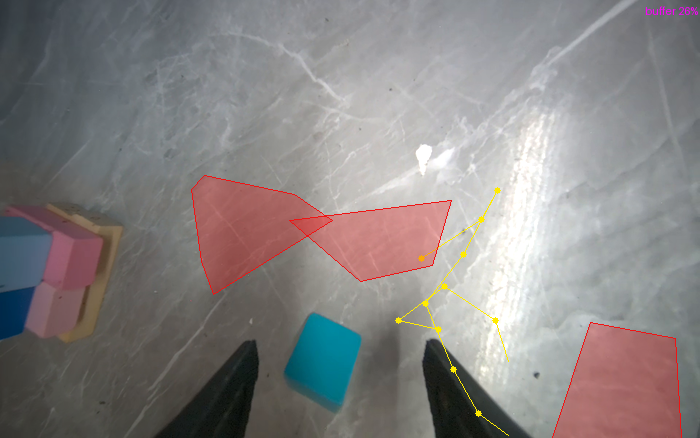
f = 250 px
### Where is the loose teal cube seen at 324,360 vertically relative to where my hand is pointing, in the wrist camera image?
Just 2.4 centimeters down.

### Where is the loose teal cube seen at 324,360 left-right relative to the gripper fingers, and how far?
About 0.7 centimeters left.

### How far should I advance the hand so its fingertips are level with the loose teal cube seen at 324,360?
Around 1.5 centimeters to go.

